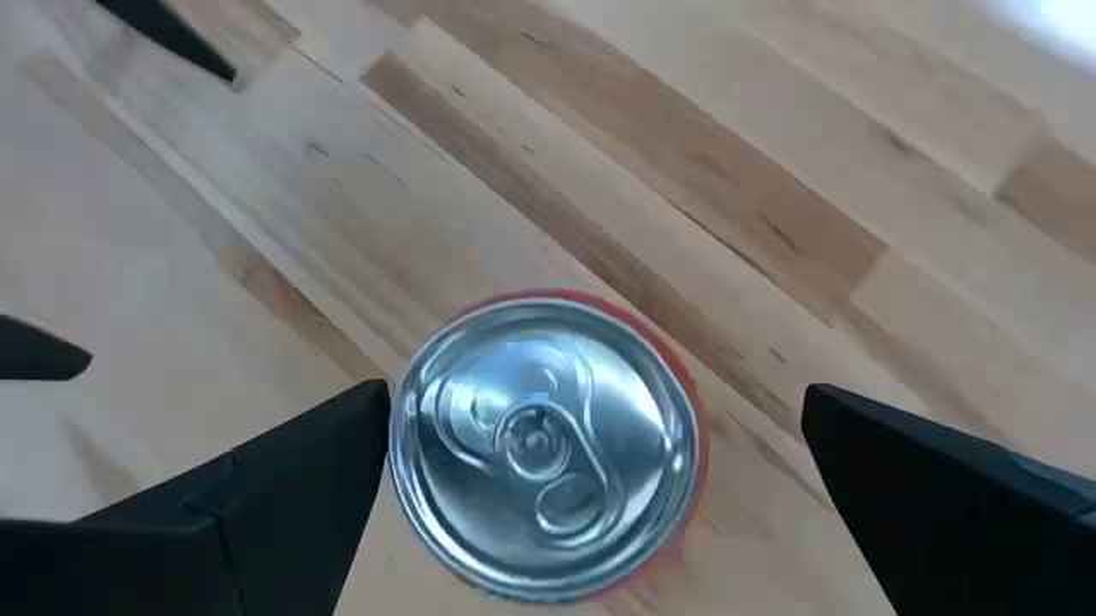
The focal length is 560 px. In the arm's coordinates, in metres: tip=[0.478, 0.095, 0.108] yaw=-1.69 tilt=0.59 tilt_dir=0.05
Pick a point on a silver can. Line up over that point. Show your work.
Silver can: at (550, 461)
Going straight down, the gripper lands at: (610, 402)
Error right in the image ≈ -0.011 m
Error up in the image ≈ -0.011 m
Image right, in the arm's axes = (cos(yaw), sin(yaw)) = (cos(-1.69), sin(-1.69)) = (-0.119, -0.993)
Image up, in the arm's axes = (-sin(yaw), cos(yaw)) = (0.993, -0.119)
Move = error right × image right + error up × image up = -0.011 × (-0.119, -0.993) + (-0.011) × (0.993, -0.119) = (-0.010, 0.012) m
Target = tip + move = (0.478, 0.095) + (-0.010, 0.012) = (0.468, 0.107) m
Distance to move = √((-0.010)² + 0.012²) = 0.016 m
Lined up before the move (within 0.02 m)? 0.016 < 0.02, so yes
